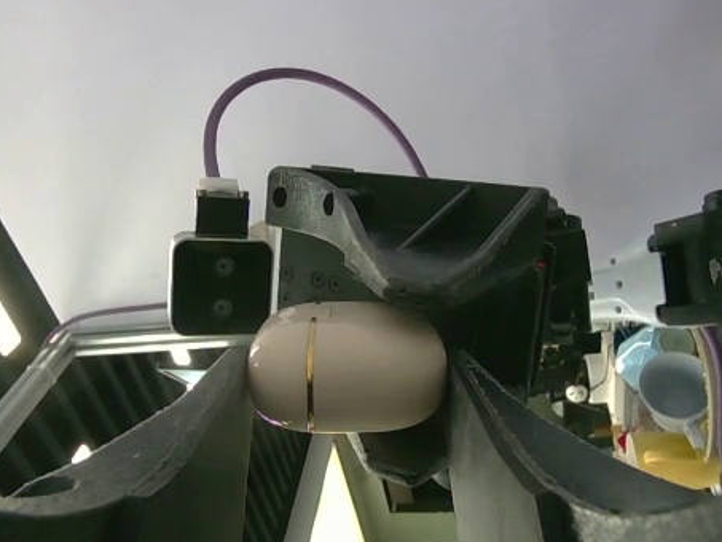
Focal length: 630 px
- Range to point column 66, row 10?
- In this image, the depth of point column 66, row 10 is roughly 0.682 m.
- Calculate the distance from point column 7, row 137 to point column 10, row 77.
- A straight line from point column 7, row 137 to point column 10, row 77 would be 0.085 m long.
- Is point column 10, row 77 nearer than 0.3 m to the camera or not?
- No.
